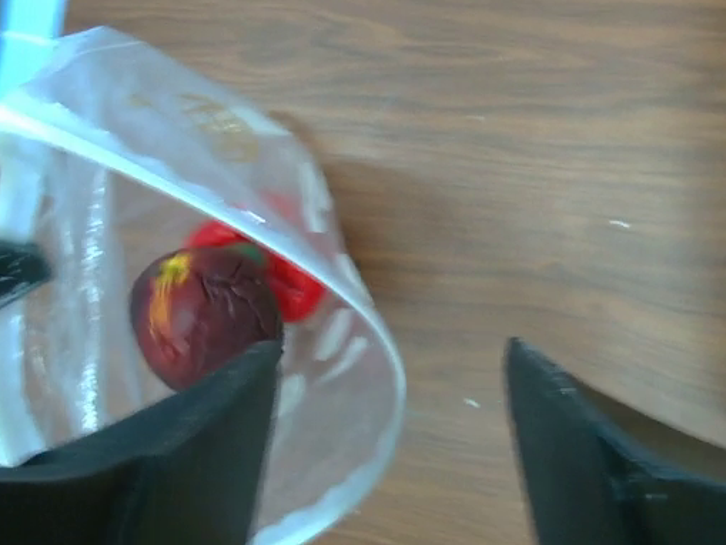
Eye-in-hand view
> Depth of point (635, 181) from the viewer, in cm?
About 31.0 cm.
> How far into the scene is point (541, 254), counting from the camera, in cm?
About 32.8 cm.
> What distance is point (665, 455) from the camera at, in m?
About 0.071 m.
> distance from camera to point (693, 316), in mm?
About 305 mm.
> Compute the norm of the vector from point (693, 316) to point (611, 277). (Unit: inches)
About 2.0 in.
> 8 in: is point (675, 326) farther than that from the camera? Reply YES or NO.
YES.
